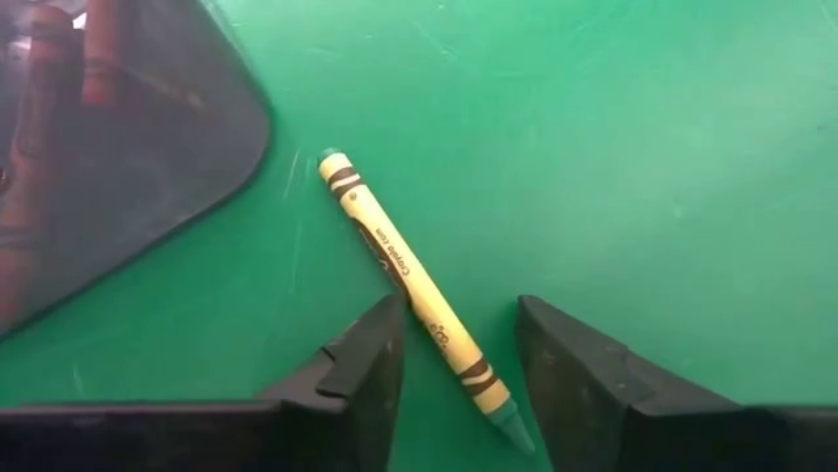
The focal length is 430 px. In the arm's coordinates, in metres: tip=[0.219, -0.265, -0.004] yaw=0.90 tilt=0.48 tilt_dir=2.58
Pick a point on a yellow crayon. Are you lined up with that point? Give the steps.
Yellow crayon: at (407, 283)
Spot straight below the gripper: (461, 313)
Error right in the picture ≈ -0.014 m
Error up in the picture ≈ 0.008 m
Picture right, in the arm's axes = (cos(yaw), sin(yaw)) = (cos(0.90), sin(0.90)) = (0.622, 0.783)
Picture up, in the arm's axes = (-sin(yaw), cos(yaw)) = (-0.783, 0.622)
Move = error right × picture right + error up × picture up = -0.014 × (0.622, 0.783) + 0.008 × (-0.783, 0.622) = (-0.015, -0.006) m
Target = tip + move = (0.219, -0.265) + (-0.015, -0.006) = (0.204, -0.271) m
Length of the move = √((-0.015)² + (-0.006)²) = 0.016 m
Lined up (within 0.02 m)? 0.016 < 0.02, so yes
